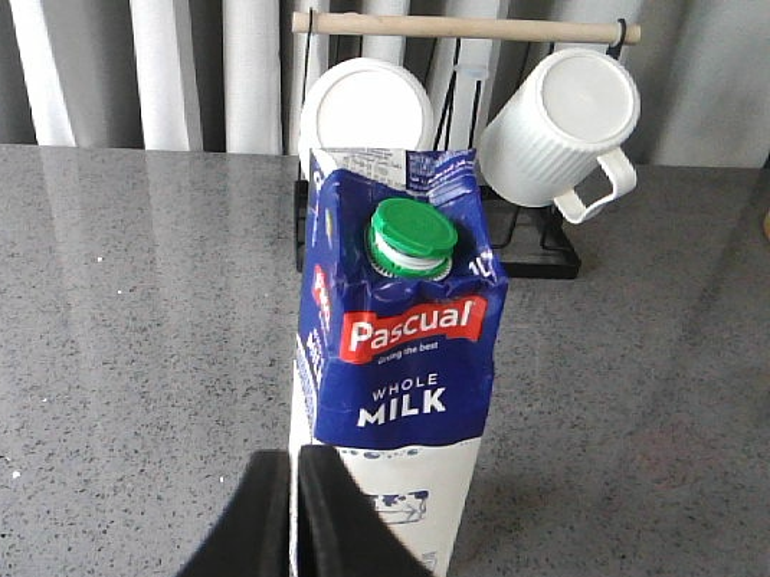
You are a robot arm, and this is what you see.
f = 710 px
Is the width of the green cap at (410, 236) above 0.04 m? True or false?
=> false
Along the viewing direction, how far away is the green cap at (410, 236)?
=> I'd estimate 23.8 cm.
